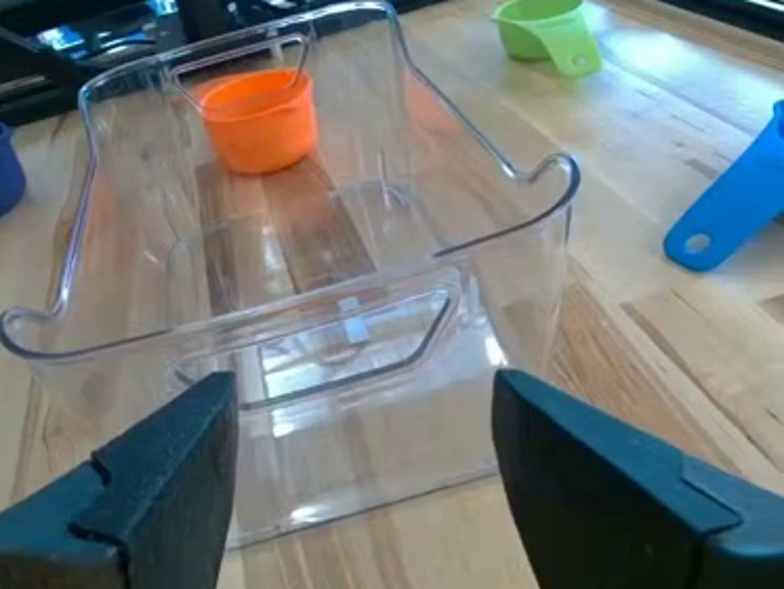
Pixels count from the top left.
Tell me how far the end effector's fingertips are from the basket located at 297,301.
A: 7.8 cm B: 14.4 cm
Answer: A
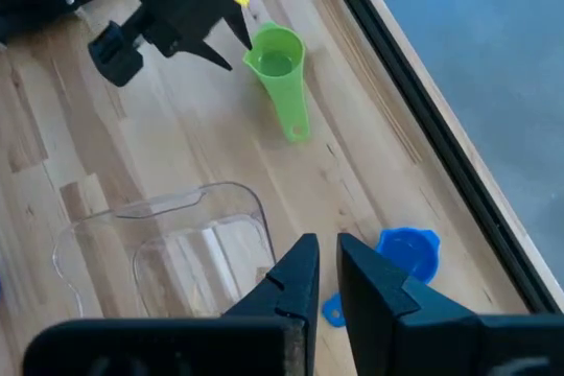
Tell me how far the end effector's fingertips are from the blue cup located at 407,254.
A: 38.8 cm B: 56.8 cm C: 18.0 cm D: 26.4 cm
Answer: D
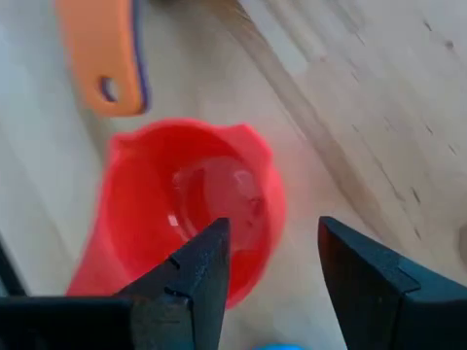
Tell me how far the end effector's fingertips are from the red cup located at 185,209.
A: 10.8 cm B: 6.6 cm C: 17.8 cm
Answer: B
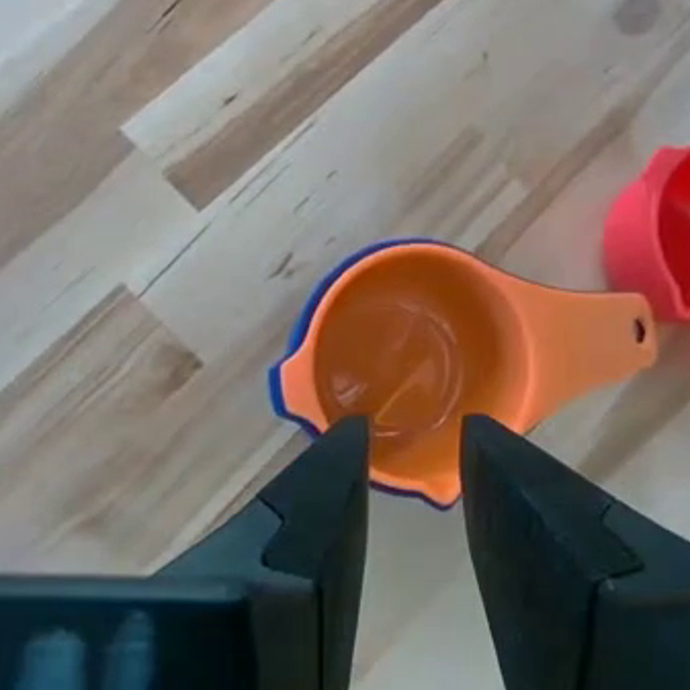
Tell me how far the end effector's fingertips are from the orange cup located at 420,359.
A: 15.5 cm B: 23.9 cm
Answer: A
